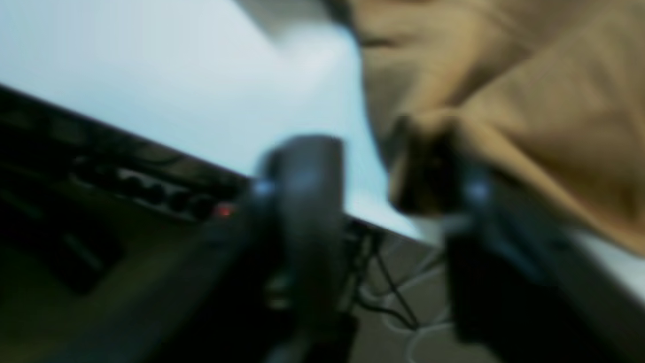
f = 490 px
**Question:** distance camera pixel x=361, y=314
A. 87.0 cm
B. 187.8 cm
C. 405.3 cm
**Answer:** A

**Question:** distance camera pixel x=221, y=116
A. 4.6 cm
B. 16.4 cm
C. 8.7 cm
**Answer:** B

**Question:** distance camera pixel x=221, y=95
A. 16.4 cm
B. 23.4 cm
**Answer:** A

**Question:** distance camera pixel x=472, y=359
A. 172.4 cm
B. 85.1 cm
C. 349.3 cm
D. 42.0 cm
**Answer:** B

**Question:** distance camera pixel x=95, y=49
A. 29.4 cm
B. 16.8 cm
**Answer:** B

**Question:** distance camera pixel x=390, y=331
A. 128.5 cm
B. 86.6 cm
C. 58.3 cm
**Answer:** B

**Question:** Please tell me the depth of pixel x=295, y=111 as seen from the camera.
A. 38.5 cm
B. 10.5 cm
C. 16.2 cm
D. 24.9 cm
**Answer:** C

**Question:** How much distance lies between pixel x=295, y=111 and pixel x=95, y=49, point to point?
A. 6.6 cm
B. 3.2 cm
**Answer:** A

